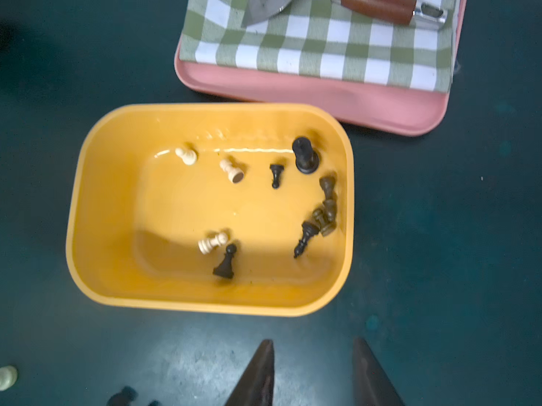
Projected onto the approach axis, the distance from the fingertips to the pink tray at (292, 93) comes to 0.248 meters.
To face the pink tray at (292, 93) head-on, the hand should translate 0.017 meters to the left and 0.078 meters up.
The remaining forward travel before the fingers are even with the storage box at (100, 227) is 0.142 meters.
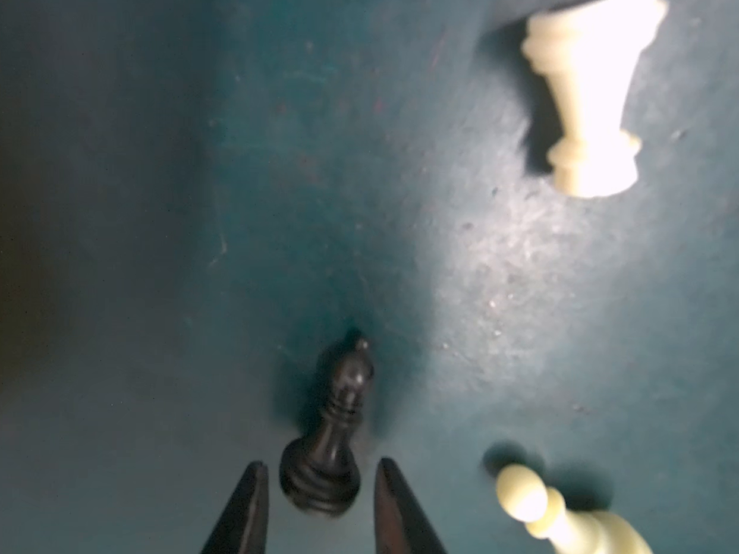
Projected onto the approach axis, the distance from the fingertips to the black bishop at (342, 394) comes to 0.005 meters.
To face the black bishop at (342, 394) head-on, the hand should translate 0.005 meters to the right and 0.024 meters up.
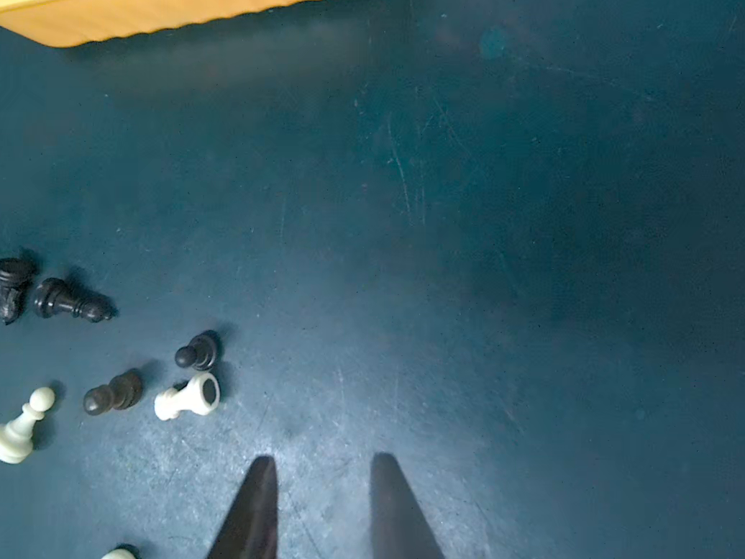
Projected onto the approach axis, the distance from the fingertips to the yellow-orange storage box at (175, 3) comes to 0.176 meters.
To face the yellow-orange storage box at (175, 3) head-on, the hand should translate 0.063 meters to the left and 0.069 meters up.
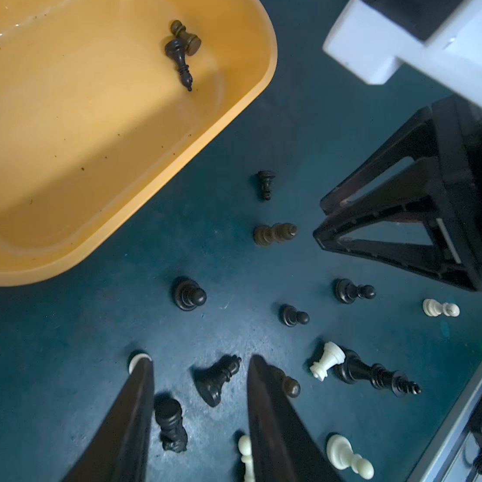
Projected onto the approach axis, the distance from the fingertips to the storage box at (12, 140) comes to 0.128 meters.
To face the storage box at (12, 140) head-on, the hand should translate 0.122 meters to the left and 0.043 meters up.
